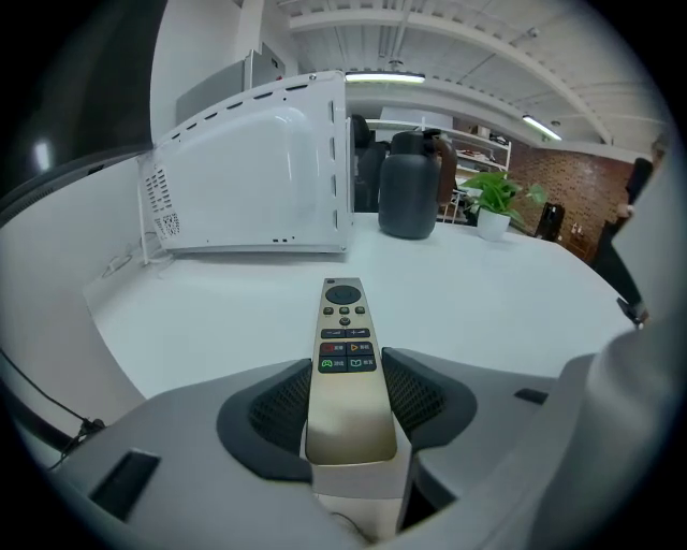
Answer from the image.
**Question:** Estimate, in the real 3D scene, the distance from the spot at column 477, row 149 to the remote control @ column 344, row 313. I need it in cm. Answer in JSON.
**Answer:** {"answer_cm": 444.6}

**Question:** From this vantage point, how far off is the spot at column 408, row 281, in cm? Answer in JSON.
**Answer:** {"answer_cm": 21.2}

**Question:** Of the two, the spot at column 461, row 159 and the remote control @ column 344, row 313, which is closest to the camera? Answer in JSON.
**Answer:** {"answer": "remote control @ column 344, row 313"}

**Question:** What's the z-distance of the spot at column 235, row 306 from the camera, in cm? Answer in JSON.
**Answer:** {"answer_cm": 17.4}

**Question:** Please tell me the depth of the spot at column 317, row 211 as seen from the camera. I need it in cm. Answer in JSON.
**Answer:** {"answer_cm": 21.1}

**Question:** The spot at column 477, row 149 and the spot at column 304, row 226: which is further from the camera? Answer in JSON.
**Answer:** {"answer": "spot at column 477, row 149"}

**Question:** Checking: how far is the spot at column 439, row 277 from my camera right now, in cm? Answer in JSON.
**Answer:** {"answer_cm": 21.9}

